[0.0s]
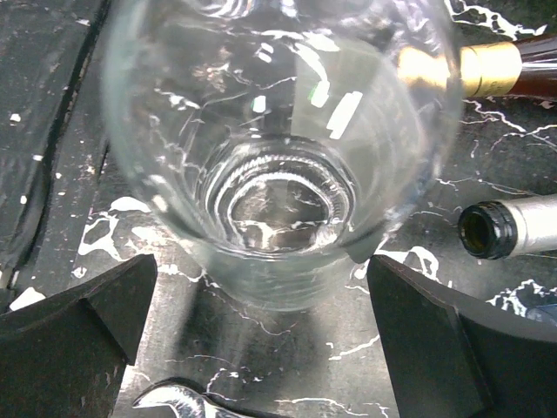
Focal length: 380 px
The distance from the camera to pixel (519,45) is 220 mm.
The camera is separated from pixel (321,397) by 216 mm.
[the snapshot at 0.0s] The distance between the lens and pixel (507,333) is 69 mm.
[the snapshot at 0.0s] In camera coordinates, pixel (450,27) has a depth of 274 mm.
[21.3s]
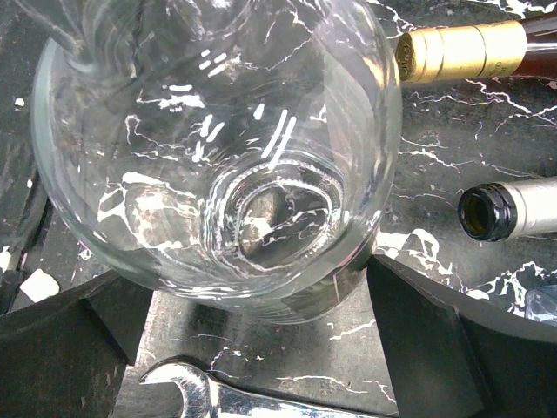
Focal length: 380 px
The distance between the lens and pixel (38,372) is 72 mm.
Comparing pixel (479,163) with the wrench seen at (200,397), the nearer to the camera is the wrench seen at (200,397).
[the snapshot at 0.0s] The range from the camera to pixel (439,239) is 244 mm.
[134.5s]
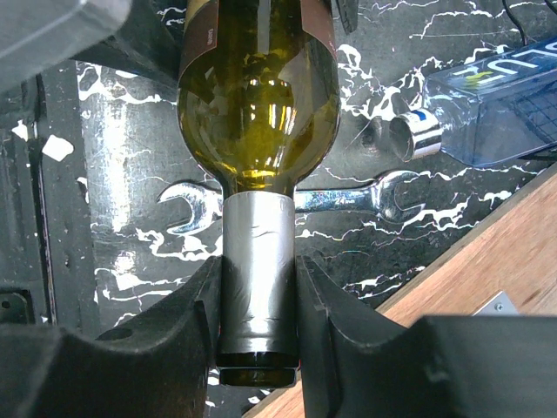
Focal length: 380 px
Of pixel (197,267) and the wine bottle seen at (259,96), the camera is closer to the wine bottle seen at (259,96).
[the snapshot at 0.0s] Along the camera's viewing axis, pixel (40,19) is 241 mm out.
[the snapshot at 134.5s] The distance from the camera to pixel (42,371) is 30 mm.
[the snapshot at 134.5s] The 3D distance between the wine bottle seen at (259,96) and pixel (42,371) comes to 126 mm.
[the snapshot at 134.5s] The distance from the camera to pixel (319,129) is 153 mm.
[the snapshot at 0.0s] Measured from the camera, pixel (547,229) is 181 mm away.
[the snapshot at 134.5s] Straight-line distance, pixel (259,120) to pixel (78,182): 212 mm.
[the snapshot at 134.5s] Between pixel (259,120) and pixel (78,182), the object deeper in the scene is pixel (78,182).
